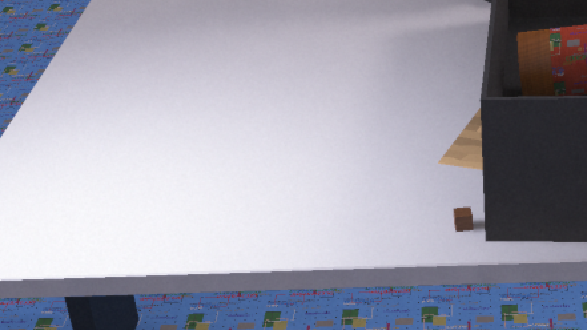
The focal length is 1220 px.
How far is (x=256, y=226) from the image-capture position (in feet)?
4.52

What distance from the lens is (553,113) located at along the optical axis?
121.0 cm

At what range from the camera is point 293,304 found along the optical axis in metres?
2.80

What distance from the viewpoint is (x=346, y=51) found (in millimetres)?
1768

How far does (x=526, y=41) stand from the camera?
1.52 meters

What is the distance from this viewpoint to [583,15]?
1777mm

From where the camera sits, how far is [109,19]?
6.473 ft

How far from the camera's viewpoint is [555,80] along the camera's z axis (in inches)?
59.33
